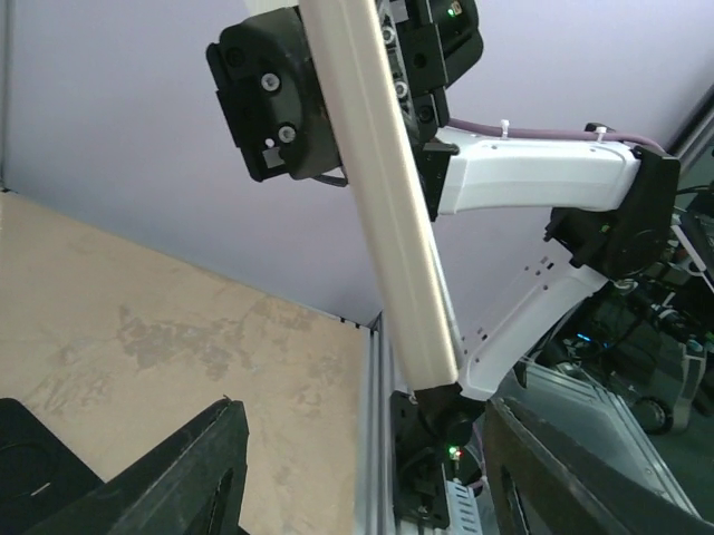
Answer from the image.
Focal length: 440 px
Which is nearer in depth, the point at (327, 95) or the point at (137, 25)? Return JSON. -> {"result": "point at (327, 95)"}
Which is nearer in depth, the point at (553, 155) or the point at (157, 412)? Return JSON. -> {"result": "point at (553, 155)"}
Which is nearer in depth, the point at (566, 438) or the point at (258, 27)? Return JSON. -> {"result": "point at (566, 438)"}
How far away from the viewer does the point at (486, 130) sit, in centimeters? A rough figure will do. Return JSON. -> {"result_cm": 34}
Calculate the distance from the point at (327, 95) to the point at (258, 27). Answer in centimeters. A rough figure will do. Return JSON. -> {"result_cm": 10}
